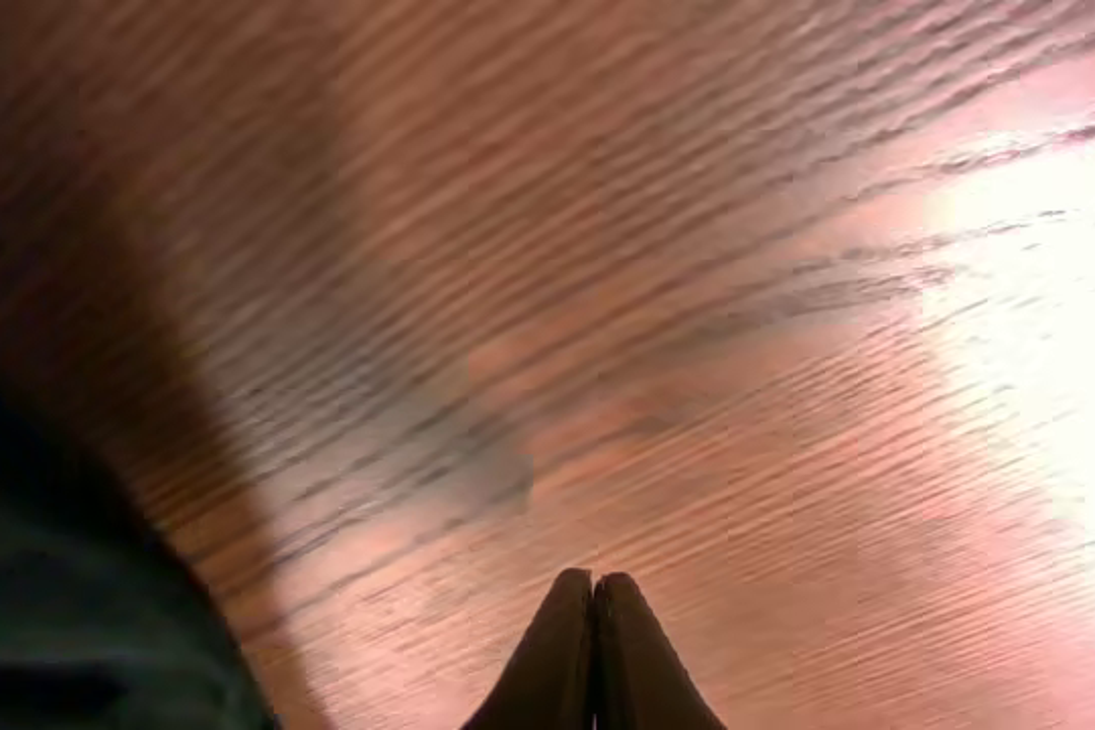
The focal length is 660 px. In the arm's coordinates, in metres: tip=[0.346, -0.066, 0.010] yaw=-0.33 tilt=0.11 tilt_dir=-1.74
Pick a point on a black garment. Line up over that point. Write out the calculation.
Black garment: pixel (92, 639)
Where the gripper would land: (589, 508)
Gap right in the picture ≈ -0.087 m
Gap up in the picture ≈ -0.021 m
Picture right, in the arm's axes = (cos(yaw), sin(yaw)) = (cos(-0.33), sin(-0.33)) = (0.946, -0.324)
Picture up, in the arm's axes = (-sin(yaw), cos(yaw)) = (0.324, 0.946)
Move = gap right × picture right + gap up × picture up = -0.087 × (0.946, -0.324) + (-0.021) × (0.324, 0.946) = (-0.089, 0.008) m
Goal = tip + move = (0.346, -0.066) + (-0.089, 0.008) = (0.257, -0.058) m
Distance to move = √((-0.089)² + 0.008²) = 0.089 m
Already lined up (within 0.02 m)? 0.089 ≥ 0.02, so no
